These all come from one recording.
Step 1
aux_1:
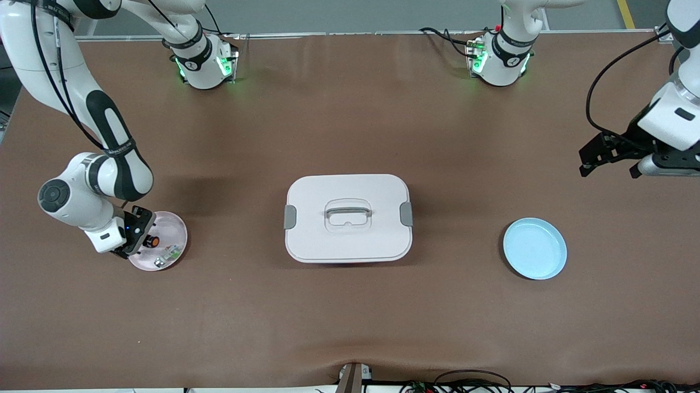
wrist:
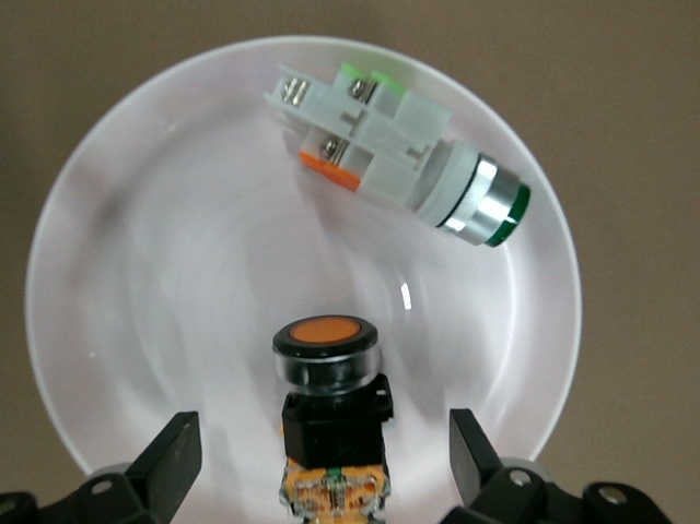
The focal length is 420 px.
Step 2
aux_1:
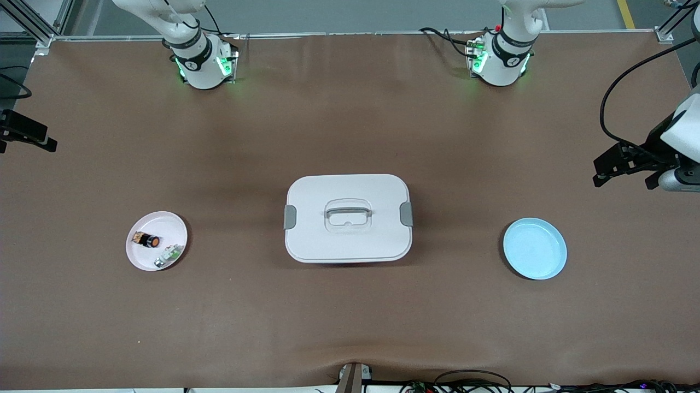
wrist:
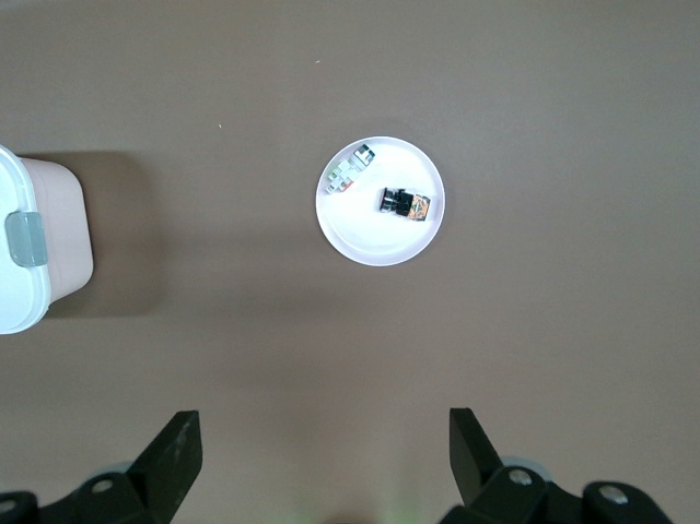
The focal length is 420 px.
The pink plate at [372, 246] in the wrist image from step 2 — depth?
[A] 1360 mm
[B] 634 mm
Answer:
[B]
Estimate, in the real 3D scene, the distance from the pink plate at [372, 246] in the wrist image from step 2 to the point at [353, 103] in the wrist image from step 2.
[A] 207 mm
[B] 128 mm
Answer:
[A]
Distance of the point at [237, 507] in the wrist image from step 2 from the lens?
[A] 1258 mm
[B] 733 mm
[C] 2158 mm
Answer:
[B]
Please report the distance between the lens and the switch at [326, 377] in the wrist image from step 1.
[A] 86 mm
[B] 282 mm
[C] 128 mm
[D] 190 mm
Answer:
[C]
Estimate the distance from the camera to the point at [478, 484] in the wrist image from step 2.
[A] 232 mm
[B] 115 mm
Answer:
[B]
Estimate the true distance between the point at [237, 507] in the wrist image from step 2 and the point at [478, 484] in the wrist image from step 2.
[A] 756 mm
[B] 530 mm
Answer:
[A]
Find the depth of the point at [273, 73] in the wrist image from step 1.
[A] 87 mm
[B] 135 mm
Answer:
[B]
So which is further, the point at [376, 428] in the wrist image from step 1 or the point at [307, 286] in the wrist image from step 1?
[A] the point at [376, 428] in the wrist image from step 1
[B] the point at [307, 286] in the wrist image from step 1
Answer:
[B]
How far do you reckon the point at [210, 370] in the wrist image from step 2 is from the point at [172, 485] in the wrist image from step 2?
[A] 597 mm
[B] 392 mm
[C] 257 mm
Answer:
[A]
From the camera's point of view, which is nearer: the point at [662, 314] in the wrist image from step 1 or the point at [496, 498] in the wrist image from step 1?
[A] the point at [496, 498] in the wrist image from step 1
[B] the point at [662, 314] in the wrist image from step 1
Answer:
[A]
